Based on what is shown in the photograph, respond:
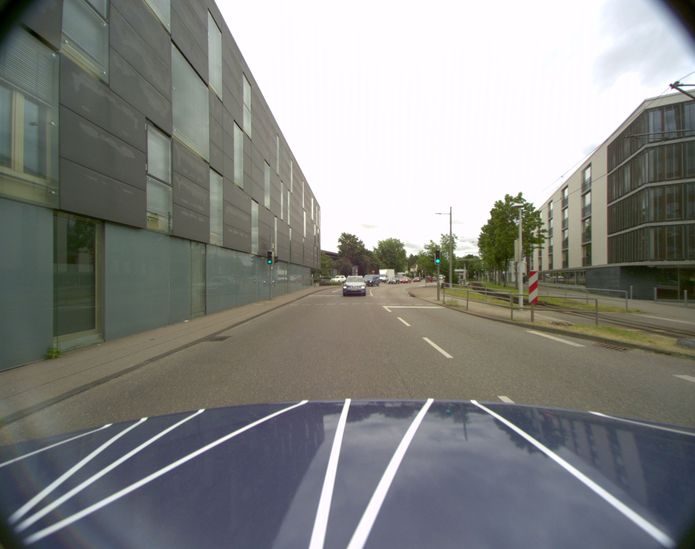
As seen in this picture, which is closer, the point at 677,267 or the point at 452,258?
the point at 677,267

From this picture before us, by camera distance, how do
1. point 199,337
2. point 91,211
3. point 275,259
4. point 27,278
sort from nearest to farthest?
point 27,278, point 91,211, point 199,337, point 275,259

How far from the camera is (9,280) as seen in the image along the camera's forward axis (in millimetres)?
4324

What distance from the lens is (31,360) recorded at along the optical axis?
4.59 meters

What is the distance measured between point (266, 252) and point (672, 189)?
27.2m

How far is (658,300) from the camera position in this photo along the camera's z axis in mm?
16052

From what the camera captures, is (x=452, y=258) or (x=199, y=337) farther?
(x=452, y=258)

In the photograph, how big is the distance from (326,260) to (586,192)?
40.0 meters

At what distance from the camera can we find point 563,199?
32.4m

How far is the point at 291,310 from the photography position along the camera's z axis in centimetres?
1251

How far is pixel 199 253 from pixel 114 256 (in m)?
3.52

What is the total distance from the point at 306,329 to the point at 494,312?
7764 mm

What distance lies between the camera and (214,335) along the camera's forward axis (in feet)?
23.8

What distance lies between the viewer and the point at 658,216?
63.3 feet

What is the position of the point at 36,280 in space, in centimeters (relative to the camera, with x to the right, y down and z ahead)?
(-598, 7, 468)

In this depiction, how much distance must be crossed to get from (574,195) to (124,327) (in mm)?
40859

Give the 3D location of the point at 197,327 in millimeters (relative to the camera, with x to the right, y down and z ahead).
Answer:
(-5122, 1702, 8265)

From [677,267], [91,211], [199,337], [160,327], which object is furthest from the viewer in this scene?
[677,267]

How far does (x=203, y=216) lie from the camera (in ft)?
31.4

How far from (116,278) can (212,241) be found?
174 inches

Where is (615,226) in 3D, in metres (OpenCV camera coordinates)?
(22.19, -4.20, 20.30)

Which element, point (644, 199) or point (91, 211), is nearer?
point (91, 211)

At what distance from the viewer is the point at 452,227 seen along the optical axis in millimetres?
28490
